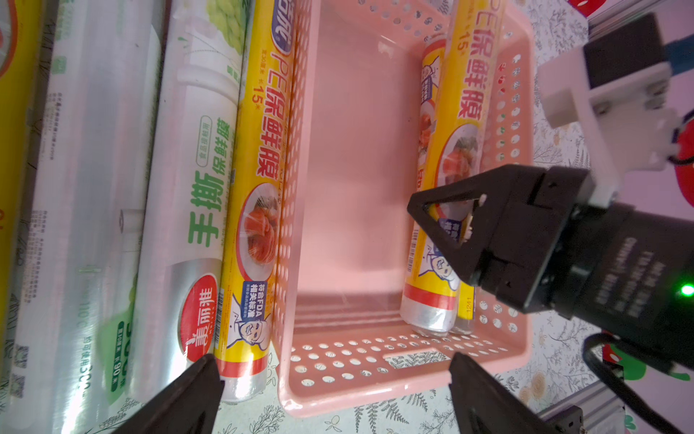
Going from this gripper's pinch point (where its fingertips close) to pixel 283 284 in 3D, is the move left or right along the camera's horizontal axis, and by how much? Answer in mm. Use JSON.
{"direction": "left", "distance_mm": 36}

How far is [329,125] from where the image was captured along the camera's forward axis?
0.806 feet

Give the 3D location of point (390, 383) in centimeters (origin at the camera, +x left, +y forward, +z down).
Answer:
(-3.4, 16.5, 10.2)

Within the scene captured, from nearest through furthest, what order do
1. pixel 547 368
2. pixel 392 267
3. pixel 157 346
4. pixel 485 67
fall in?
pixel 157 346, pixel 485 67, pixel 392 267, pixel 547 368

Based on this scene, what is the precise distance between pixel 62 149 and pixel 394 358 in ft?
0.803

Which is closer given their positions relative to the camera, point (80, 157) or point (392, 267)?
point (80, 157)

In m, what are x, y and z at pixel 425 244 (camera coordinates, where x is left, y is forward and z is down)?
(-0.078, 0.220, 0.018)

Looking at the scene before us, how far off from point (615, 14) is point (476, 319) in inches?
27.13

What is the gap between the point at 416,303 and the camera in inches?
8.76

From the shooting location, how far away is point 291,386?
0.149 m

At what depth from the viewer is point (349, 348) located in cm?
20.0

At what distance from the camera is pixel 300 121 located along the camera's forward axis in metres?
0.157

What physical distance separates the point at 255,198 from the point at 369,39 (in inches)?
8.66

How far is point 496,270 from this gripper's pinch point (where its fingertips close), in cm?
9.8

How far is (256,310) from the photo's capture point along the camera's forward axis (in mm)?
175

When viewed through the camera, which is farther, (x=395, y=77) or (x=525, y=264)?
(x=395, y=77)

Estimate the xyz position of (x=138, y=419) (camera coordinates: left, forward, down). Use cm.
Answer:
(5.2, 6.3, 4.8)

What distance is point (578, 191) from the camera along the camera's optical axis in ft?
0.367

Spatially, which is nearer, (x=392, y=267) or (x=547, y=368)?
(x=392, y=267)

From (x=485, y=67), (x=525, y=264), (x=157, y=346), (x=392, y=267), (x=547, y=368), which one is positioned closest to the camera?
(x=525, y=264)

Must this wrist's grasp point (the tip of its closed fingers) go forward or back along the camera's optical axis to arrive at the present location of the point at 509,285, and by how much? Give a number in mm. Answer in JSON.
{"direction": "forward", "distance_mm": 29}

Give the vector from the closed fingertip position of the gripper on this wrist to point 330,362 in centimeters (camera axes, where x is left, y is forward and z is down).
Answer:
(0.7, 8.2, 4.5)

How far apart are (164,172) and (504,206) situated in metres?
0.203

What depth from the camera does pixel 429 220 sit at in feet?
0.596

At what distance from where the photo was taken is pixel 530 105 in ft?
0.852

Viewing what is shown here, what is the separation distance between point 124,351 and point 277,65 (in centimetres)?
20.9

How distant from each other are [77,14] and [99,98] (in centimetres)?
4.4
